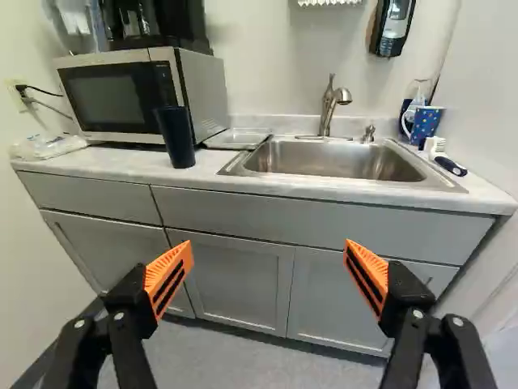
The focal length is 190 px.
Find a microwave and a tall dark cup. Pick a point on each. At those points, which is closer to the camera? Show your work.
Microwave: pixel (121, 94), depth ≈ 65.7 cm
Tall dark cup: pixel (176, 137), depth ≈ 54.6 cm
Depths: 54.6 < 65.7
Closer to the camera: tall dark cup
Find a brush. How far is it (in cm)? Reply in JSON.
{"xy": [444, 161], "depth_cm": 56.4}
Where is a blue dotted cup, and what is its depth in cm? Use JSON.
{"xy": [425, 123], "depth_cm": 72.5}
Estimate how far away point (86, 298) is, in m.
1.014
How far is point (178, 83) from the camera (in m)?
0.603
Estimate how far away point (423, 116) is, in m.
0.718
